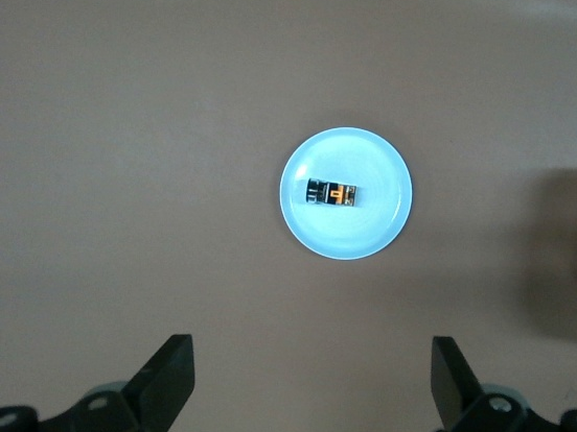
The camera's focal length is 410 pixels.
Tell me the horizontal and vertical moves to align the end effector with the light blue plate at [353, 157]. I need it in m.
Move 0.032 m to the right and 0.095 m up to align with the light blue plate.
